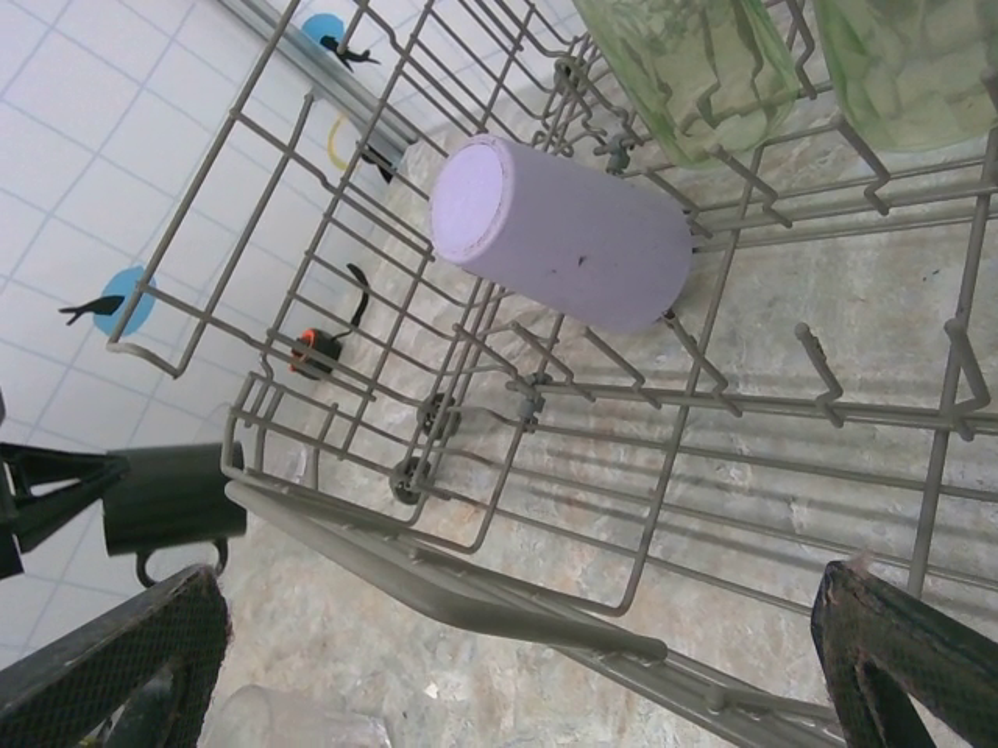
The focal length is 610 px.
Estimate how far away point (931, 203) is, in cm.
29.3
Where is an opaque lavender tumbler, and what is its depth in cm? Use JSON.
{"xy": [594, 245], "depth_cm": 29.1}
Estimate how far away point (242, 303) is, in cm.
75.4
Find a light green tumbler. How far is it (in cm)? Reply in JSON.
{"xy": [705, 66], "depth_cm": 29.5}
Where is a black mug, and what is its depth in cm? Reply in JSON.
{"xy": [172, 502], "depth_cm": 45.6}
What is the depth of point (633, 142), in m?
0.422
